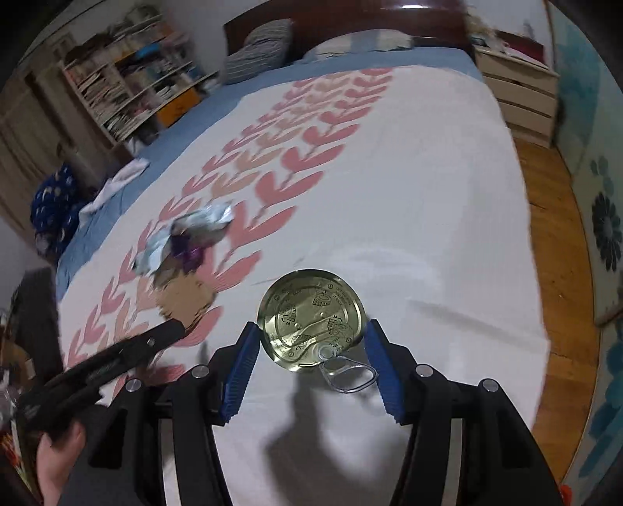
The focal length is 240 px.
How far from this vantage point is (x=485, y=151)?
234 millimetres

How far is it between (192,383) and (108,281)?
477 millimetres

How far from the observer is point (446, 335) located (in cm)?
14.5

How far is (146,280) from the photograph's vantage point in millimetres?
302

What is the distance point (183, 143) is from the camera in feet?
2.463

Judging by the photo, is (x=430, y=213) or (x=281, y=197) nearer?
(x=430, y=213)

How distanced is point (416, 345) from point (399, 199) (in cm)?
14.7

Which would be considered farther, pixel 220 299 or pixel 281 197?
pixel 281 197

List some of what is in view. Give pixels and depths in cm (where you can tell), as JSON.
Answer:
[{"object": "shelves", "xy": [132, 93]}, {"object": "cardboard", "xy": [187, 299], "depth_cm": 24.6}, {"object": "lid", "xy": [312, 325], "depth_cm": 12.0}, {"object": "quilt", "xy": [408, 233], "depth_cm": 20.1}]

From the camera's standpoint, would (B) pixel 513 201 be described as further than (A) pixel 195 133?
No

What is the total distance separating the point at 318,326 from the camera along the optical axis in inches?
4.67

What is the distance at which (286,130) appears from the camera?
0.423 m

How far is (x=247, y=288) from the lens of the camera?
0.226 meters

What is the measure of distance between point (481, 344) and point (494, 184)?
18.8cm

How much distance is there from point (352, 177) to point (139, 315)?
0.334 meters

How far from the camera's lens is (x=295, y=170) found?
0.321 meters

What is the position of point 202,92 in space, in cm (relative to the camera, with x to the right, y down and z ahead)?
(-109.8, -176.0, 174.4)

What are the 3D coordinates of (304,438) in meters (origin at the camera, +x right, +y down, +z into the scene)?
(-0.005, 0.115, 0.132)
